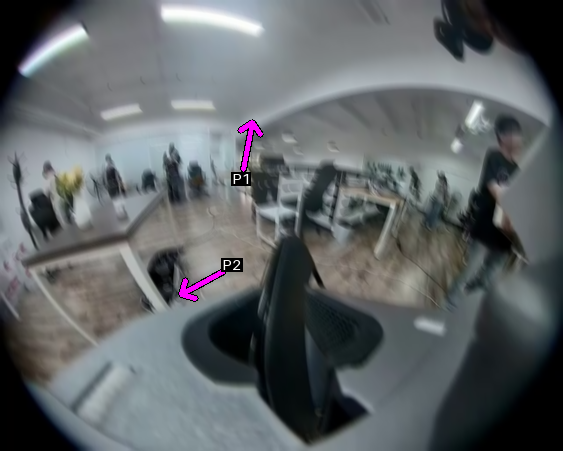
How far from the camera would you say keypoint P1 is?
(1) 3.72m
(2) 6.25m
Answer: 1
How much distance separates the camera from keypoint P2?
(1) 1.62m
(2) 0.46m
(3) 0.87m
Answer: 3
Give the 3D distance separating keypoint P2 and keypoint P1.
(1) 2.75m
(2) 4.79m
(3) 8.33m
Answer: 2
